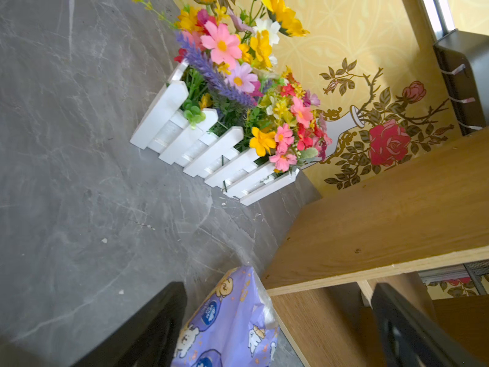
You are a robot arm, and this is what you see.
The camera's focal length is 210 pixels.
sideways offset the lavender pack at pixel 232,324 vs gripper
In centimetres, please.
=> 4.8 centimetres left
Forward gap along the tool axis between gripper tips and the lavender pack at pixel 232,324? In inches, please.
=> 2.8 inches
